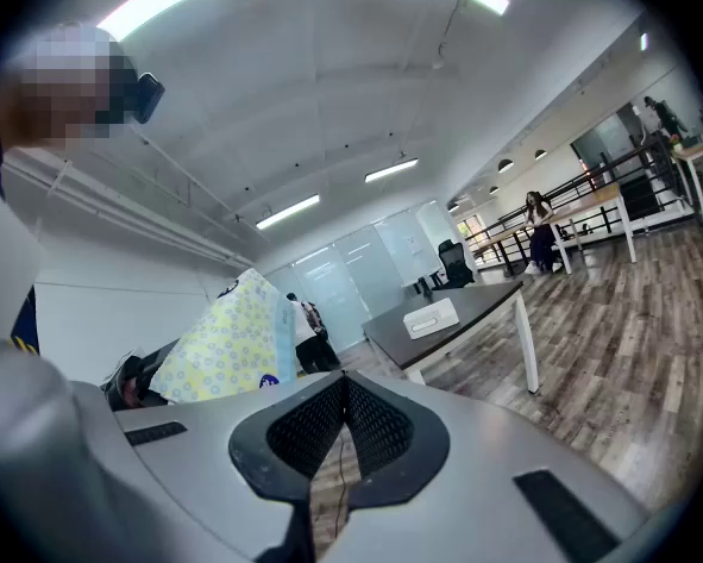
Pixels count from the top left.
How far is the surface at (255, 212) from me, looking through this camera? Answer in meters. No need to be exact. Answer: Approximately 3.26 meters.
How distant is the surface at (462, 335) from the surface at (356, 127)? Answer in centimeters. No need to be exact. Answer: Looks like 363 centimeters.
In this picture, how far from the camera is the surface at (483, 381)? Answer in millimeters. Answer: 1104 millimeters.
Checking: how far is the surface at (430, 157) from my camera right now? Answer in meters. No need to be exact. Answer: Looks like 3.94 meters.
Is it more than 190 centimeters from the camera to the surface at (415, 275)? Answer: yes
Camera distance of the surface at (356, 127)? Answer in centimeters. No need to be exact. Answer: Looks like 268 centimeters.
